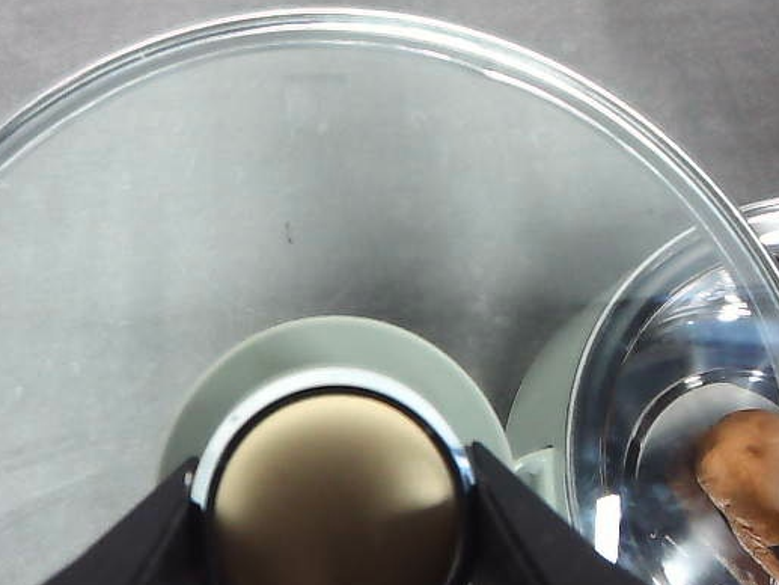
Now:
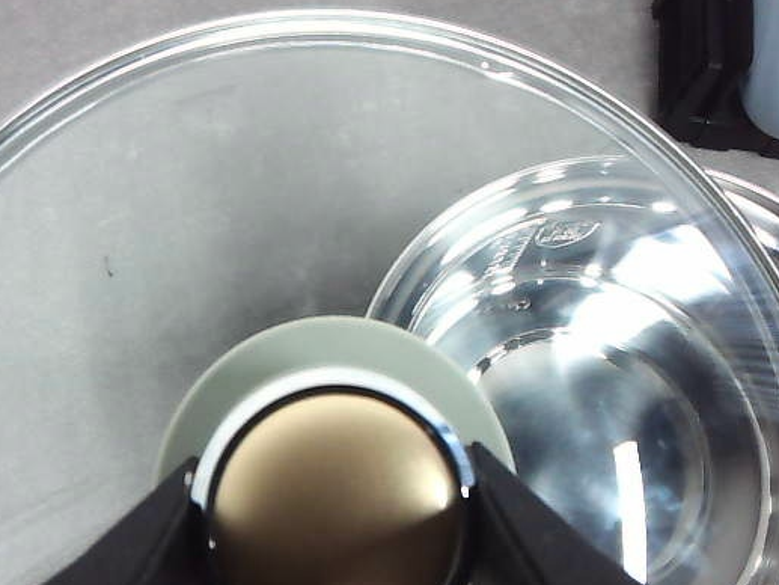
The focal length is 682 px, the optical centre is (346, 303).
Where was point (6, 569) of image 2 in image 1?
hidden
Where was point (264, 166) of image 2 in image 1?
[451, 157]
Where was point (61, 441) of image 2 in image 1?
hidden
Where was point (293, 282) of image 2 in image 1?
[467, 276]
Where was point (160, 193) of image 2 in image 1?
[346, 169]
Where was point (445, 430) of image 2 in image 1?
moved
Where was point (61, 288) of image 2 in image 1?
[242, 247]
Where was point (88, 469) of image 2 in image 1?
hidden
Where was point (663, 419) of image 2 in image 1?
out of view
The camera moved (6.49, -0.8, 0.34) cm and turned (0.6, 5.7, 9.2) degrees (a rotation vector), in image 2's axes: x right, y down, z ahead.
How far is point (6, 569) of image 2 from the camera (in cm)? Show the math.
Match in image 1: hidden, so can't triangulate
Estimated depth ≈ 37.9 cm
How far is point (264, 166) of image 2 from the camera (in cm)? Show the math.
Match in image 1: (451, 157)
Lens distortion: small
With the camera's turn undone = (451, 157) rotated by (-0.6, -5.7, -9.2) degrees = (359, 156)
Parallax in x = 359 - 264 = 95 px
Pixels from centre = 359 - 346 = 13 px
Depth = (focal length * move right - pixels from centre * move ahead) / parallax = (682 * 6.49 - 13 * 0.34) / 95 = (4426.18 - 4.42) / 95 = 4421.76 / 95 = 46.5 cm
